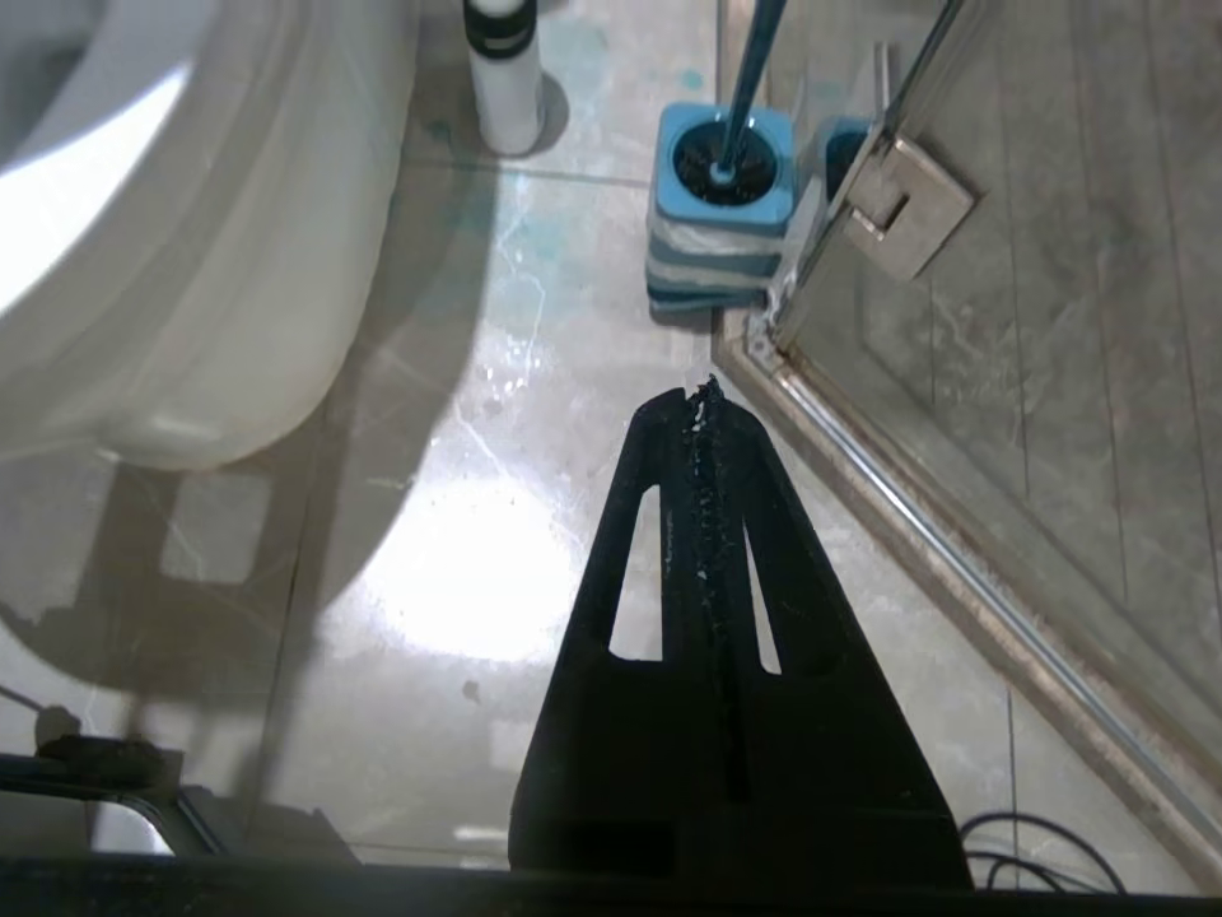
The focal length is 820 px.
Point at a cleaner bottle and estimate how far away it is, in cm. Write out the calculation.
Pixel: (503, 77)
Endpoints: (472, 80), (541, 74)
Span in the image = sqrt((541 - 472)**2 + (80 - 74)**2) = 69 px
Actual span ~ 5.9 cm
Distance from the camera = focal length * actual span / span in the image = 820 * 5.9 / 69 = 70.1 cm
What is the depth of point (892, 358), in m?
0.575
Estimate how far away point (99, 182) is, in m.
0.310
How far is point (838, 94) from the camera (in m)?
0.491
